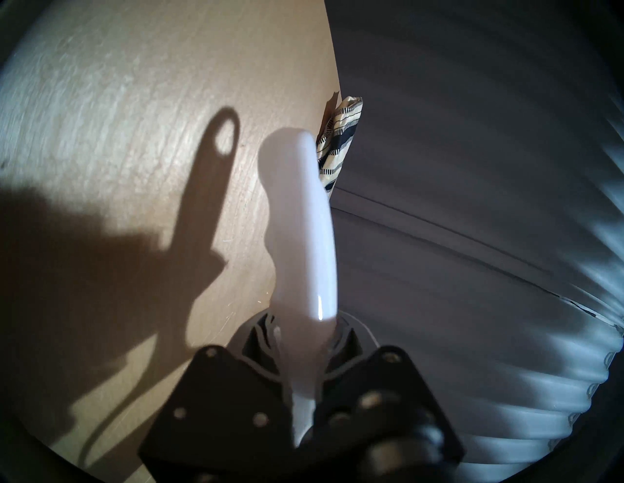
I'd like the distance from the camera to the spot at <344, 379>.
71mm
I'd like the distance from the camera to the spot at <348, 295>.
1063mm
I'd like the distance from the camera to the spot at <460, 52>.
815mm
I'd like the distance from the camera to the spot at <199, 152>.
78mm
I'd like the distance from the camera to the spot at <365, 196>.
982mm
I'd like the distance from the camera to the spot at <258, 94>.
98mm
